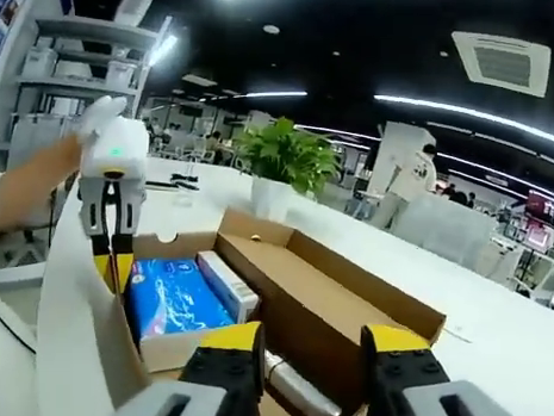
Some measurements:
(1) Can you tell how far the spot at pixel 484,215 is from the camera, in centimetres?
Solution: approx. 84.5 centimetres
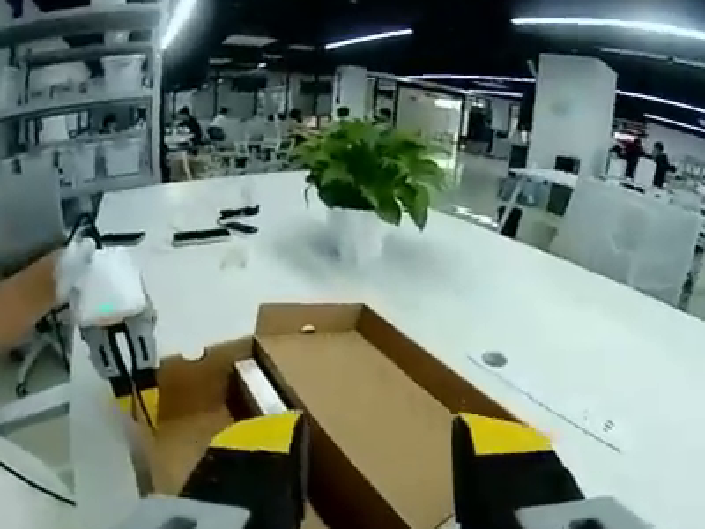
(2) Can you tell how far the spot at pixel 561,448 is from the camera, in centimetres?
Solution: approx. 36.4 centimetres
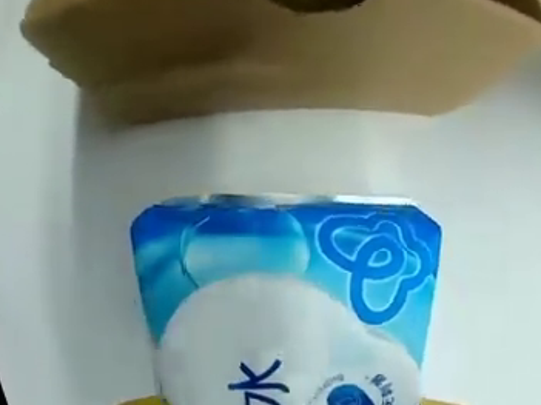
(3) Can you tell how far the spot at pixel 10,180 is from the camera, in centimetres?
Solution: approx. 15.0 centimetres
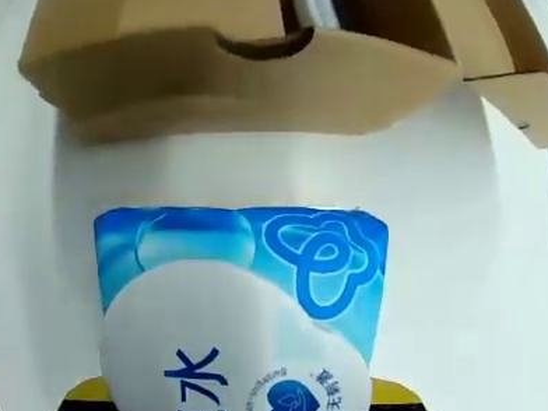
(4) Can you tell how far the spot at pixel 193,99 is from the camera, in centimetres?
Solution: approx. 11.2 centimetres
